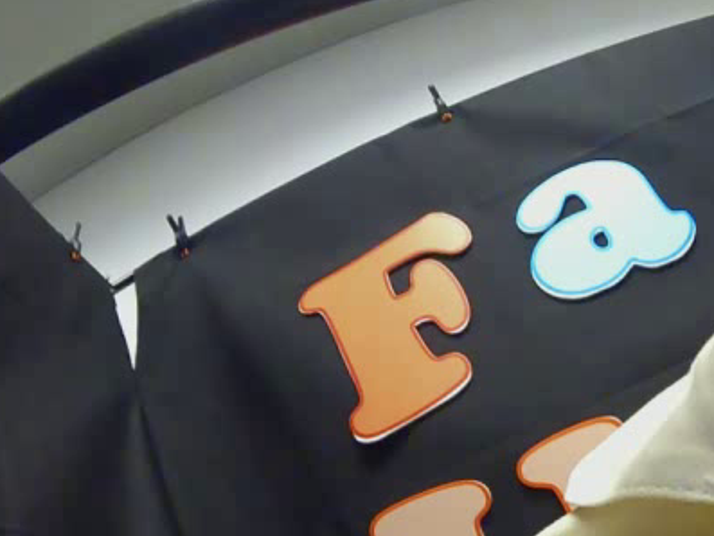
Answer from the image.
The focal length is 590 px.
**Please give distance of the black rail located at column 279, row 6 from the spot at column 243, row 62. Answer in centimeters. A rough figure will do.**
157 cm

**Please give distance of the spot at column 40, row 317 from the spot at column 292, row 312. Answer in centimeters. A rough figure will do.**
38 cm

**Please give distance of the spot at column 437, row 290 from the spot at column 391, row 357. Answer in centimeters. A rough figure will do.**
12 cm

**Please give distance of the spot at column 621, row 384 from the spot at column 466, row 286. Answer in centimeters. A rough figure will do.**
26 cm

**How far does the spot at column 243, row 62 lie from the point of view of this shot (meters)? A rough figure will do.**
1.55 m

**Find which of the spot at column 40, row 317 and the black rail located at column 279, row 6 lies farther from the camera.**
the spot at column 40, row 317

